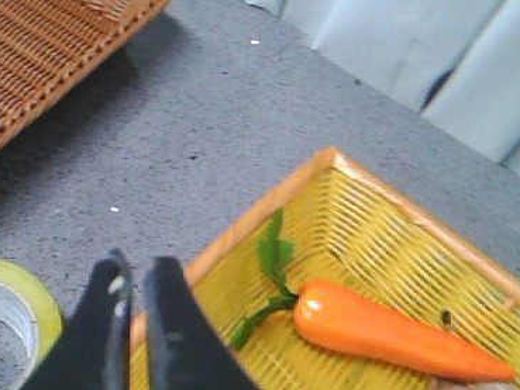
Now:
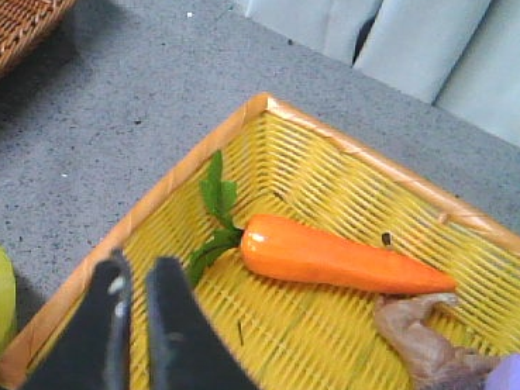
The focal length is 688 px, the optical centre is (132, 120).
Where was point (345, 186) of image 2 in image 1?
[409, 257]
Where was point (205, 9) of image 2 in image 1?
[270, 37]
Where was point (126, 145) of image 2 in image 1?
[179, 182]
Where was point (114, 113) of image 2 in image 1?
[170, 145]
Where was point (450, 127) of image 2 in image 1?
[517, 191]
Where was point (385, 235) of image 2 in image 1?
[445, 313]
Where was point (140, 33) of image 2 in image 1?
[202, 58]
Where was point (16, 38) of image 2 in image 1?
[80, 64]
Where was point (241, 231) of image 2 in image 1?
[296, 296]
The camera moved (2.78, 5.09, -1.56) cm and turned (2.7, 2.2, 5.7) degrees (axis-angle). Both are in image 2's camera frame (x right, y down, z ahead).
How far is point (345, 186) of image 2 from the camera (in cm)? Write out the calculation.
In image 1: (409, 257)
Lens distortion: small
Corrected for the turn = (409, 257) rotated by (-2.7, -2.2, -5.7) degrees = (395, 262)
Shift in y = 262 − 186 = 76 px
Pixels from centre = 262 − 120 = 142 px
Depth = (focal length × move down − pixels from centre × move ahead) / shift = (688 × 5.09 − 142 × (-1.56)) / 76 = (3501.92 − (-221.52)) / 76 = 3723.44 / 76 = 49.0 cm
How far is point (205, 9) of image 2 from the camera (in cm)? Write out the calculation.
In image 1: (270, 37)
Lens distortion: small
Corrected for the turn = (270, 37) rotated by (-2.7, -2.2, -5.7) degrees = (235, 58)
Shift in y = 58 − 9 = 49 px
Pixels from centre = 58 − 120 = -62 px
Depth = (focal length × move down − pixels from centre × move ahead) / shift = (688 × 5.09 − (-62) × (-1.56)) / 49 = (3501.92 − 96.72) / 49 = 3405.2 / 49 = 69.5 cm
